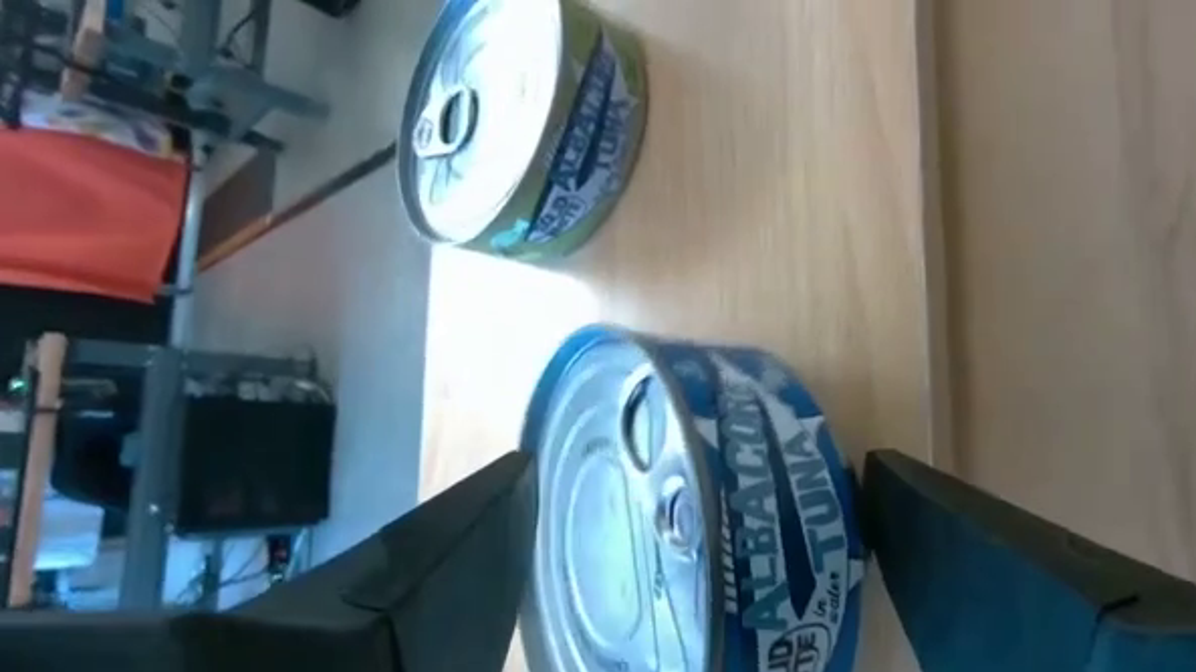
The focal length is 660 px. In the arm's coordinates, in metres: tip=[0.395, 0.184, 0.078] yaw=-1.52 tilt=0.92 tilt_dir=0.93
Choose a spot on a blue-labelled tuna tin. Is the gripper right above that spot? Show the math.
Blue-labelled tuna tin: at (706, 545)
Going straight down, the gripper lands at: (709, 483)
Error right in the image ≈ 0.014 m
Error up in the image ≈ -0.009 m
Image right, in the arm's axes = (cos(yaw), sin(yaw)) = (cos(-1.52), sin(-1.52)) = (0.051, -0.999)
Image up, in the arm's axes = (-sin(yaw), cos(yaw)) = (0.999, 0.051)
Move = error right × image right + error up × image up = 0.014 × (0.051, -0.999) + (-0.009) × (0.999, 0.051) = (-0.008, -0.014) m
Goal = tip + move = (0.395, 0.184) + (-0.008, -0.014) = (0.387, 0.170) m
Length of the move = √((-0.008)² + (-0.014)²) = 0.016 m
Lined up (within 0.02 m)? 0.016 < 0.02, so yes
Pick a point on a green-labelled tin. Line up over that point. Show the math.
Green-labelled tin: at (529, 122)
Going straight down, the gripper lands at: (709, 483)
Error right in the image ≈ -0.060 m
Error up in the image ≈ 0.093 m
Image right, in the arm's axes = (cos(yaw), sin(yaw)) = (cos(-1.52), sin(-1.52)) = (0.051, -0.999)
Image up, in the arm's axes = (-sin(yaw), cos(yaw)) = (0.999, 0.051)
Move = error right × image right + error up × image up = -0.060 × (0.051, -0.999) + 0.093 × (0.999, 0.051) = (0.090, 0.065) m
Goal = tip + move = (0.395, 0.184) + (0.090, 0.065) = (0.485, 0.249) m
Length of the move = √(0.090² + 0.065²) = 0.111 m
Lined up to begin with (within 0.02 m)? 0.111 ≥ 0.02, so no
